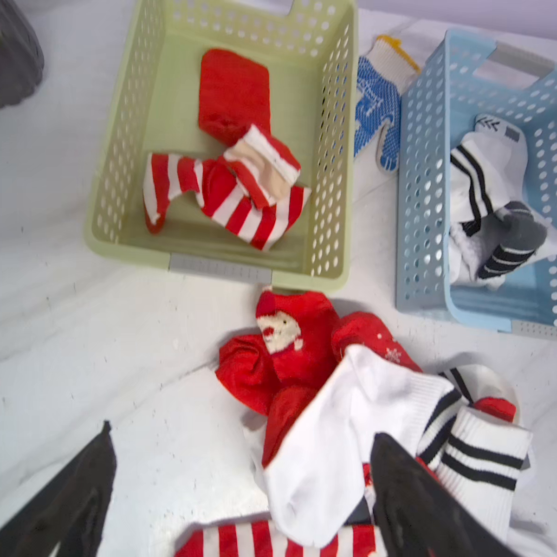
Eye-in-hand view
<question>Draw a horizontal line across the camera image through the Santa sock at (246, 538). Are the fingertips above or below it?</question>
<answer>above</answer>
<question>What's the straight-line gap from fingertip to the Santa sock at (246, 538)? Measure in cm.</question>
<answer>24.1</answer>
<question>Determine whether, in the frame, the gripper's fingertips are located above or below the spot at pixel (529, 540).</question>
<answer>above</answer>
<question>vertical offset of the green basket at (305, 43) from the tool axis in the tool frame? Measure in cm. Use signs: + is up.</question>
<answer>14.8</answer>
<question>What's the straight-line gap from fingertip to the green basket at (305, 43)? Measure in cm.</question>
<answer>40.9</answer>
